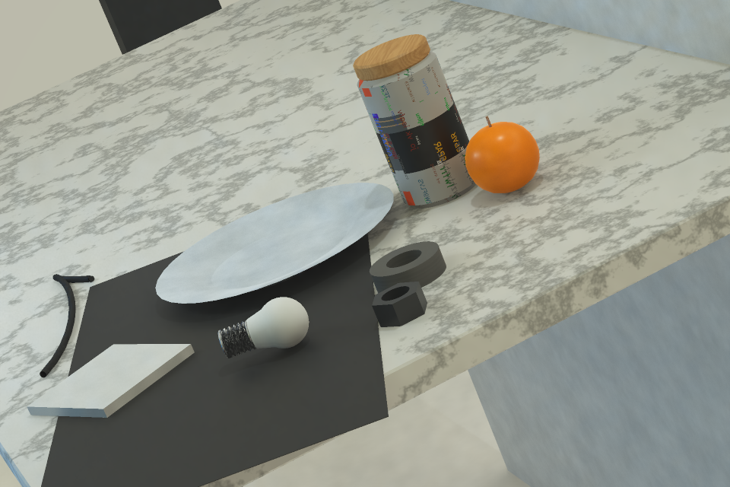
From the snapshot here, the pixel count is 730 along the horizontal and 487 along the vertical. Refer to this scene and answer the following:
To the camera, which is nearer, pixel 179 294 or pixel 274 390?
pixel 274 390

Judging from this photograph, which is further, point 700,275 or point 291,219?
point 700,275

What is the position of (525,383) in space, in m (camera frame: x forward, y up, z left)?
(3.265, -0.204, -0.233)

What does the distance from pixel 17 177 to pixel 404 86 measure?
2.944ft

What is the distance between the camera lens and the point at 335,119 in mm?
2470

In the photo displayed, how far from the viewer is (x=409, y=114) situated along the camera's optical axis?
2.03m

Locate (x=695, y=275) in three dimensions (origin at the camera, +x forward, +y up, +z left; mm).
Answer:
(2450, -35, -361)

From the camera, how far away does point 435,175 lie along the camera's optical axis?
2.04 metres

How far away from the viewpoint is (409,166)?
6.714ft

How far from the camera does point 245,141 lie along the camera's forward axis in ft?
8.30

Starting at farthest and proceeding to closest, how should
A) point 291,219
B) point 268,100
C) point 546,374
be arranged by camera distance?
point 546,374 → point 268,100 → point 291,219

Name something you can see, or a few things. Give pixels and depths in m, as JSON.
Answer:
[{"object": "plate", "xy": [274, 243], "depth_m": 2.126}, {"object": "tile", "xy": [110, 380], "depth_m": 1.928}]

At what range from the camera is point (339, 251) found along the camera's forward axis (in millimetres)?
1987

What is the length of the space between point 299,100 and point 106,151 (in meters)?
0.28

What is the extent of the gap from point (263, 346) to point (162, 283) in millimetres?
272

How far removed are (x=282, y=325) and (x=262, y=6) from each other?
1.41 meters

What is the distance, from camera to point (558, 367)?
3074 millimetres

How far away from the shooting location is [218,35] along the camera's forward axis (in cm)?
311.2
